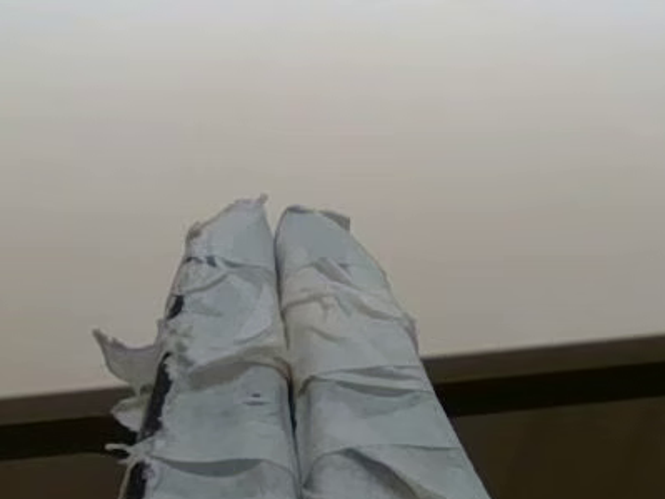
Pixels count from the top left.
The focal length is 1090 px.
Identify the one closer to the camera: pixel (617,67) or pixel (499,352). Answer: Pixel (499,352)
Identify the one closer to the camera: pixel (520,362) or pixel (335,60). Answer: Pixel (520,362)
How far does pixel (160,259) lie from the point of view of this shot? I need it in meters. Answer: 0.394 metres
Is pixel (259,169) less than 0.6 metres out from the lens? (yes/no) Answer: Yes
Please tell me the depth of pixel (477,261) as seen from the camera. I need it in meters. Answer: 0.404 metres
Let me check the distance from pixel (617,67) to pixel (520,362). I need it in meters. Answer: 0.174 metres
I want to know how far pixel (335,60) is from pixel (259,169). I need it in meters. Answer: 0.079 metres
